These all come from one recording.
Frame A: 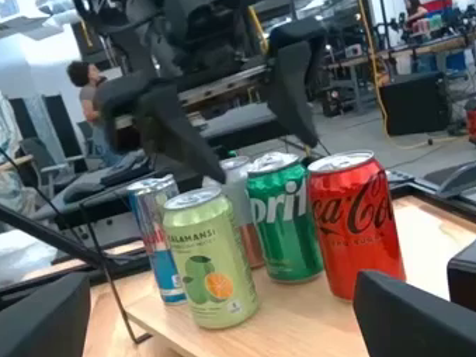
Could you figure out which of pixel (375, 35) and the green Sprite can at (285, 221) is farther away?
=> pixel (375, 35)
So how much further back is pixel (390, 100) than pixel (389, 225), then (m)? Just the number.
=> 3.902
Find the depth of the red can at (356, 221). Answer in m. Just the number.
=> 0.378
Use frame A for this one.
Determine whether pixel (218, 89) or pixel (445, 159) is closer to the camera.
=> pixel (218, 89)
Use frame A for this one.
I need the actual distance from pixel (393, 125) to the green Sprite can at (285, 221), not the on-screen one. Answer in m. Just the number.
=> 4.156
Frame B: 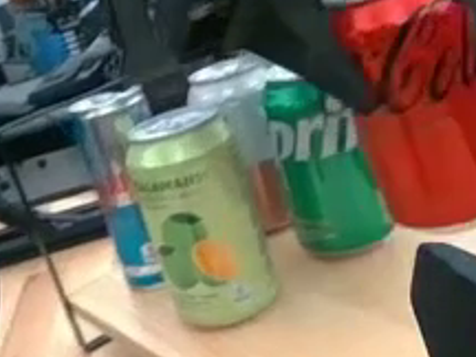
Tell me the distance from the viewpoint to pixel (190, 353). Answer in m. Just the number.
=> 0.411
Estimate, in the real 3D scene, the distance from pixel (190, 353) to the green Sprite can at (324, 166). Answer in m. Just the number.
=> 0.140
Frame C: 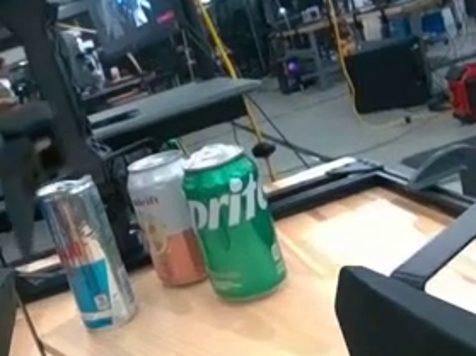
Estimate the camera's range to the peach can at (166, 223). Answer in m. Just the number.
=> 0.515
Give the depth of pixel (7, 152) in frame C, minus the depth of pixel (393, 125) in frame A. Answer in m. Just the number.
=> -3.995
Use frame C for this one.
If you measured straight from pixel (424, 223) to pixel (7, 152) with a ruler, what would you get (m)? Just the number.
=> 0.458
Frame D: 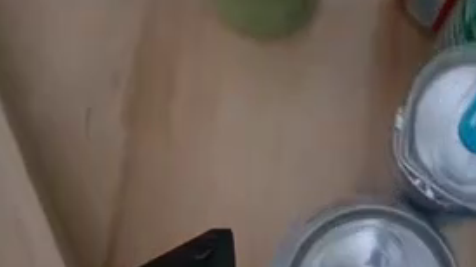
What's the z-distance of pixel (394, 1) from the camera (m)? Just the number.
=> 0.313
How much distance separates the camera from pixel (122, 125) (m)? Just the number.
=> 0.313
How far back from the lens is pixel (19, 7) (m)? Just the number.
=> 0.334
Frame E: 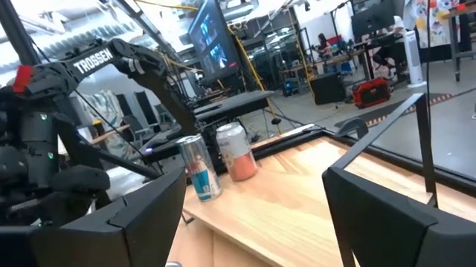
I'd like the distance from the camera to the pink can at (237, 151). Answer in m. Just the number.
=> 0.524
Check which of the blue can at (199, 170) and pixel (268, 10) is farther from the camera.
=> pixel (268, 10)
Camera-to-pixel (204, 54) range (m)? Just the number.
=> 1.399
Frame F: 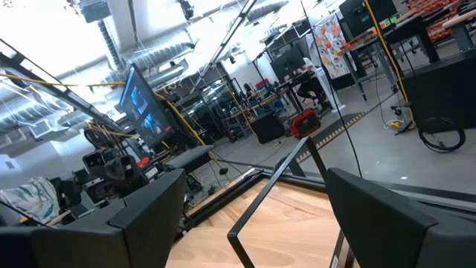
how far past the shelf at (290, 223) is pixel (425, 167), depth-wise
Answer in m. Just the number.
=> 1.318
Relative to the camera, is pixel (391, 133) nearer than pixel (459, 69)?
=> No
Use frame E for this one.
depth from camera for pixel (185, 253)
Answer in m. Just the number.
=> 0.416
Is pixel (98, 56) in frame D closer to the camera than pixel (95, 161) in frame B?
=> Yes
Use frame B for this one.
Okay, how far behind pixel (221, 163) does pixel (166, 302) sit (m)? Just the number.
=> 0.076
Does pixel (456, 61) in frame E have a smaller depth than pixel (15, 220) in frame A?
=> No
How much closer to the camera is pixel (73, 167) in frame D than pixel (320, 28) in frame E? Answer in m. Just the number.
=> 4.428
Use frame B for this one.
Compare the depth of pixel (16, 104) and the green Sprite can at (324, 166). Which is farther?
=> pixel (16, 104)
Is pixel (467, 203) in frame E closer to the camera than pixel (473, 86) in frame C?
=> Yes
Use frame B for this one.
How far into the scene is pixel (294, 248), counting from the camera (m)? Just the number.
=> 0.511
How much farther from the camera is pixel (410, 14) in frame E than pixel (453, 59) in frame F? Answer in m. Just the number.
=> 1.902
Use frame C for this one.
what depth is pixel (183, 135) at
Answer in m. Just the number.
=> 1.142
